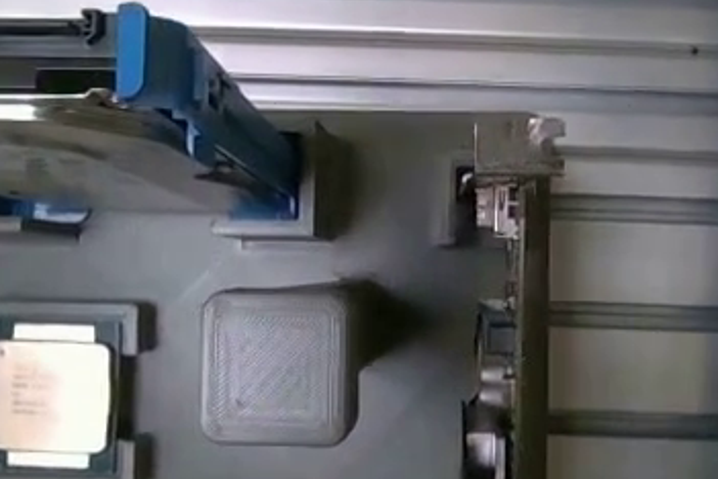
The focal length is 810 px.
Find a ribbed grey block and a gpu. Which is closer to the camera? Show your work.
Ribbed grey block: at (277, 365), depth ≈ 15.0 cm
Gpu: at (487, 441), depth ≈ 21.8 cm
Comparison: 15.0 < 21.8
Answer: ribbed grey block
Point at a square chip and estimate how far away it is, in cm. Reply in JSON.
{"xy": [52, 394], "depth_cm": 27.6}
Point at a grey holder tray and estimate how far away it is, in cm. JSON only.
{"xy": [170, 271], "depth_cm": 29.2}
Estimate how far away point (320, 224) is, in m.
0.27
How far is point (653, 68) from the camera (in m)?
0.30
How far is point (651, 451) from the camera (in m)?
0.29
